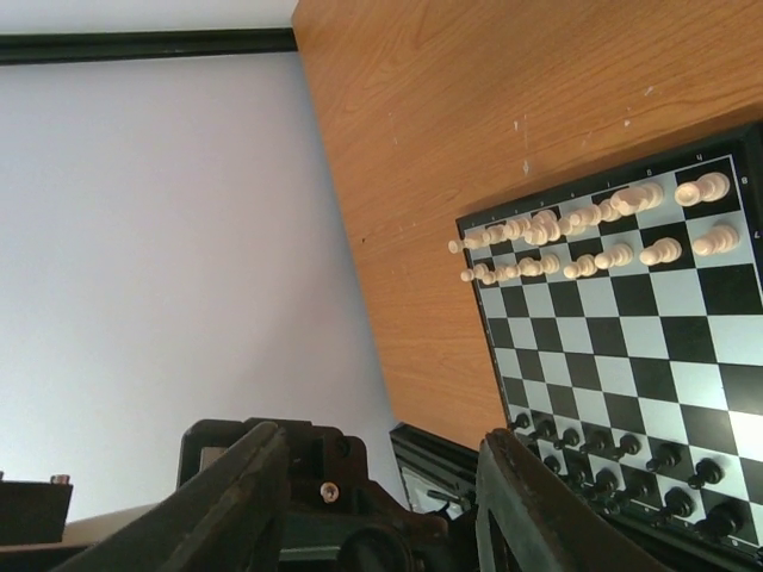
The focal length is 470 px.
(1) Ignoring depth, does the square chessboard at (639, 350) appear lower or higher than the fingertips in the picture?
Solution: Higher
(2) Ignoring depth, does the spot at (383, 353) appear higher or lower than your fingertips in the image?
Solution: Higher
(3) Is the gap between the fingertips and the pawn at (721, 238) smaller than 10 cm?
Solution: No
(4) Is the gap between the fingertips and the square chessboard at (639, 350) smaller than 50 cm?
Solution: Yes
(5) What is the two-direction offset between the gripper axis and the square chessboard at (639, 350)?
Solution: 18.8 cm right, 12.3 cm down
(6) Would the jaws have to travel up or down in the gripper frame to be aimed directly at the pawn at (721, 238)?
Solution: Down
